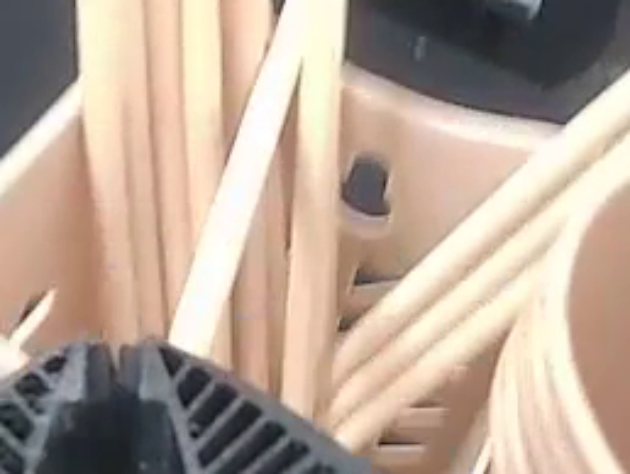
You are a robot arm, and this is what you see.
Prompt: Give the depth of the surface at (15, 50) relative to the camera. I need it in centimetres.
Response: around 37.0 centimetres

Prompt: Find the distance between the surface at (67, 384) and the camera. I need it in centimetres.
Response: around 11.5 centimetres

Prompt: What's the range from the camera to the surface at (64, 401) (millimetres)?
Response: around 113 millimetres

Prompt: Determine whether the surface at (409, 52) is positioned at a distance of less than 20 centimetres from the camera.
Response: no

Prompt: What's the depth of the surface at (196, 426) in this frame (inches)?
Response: around 4.5 inches

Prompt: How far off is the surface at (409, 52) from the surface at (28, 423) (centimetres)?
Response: around 31.7 centimetres

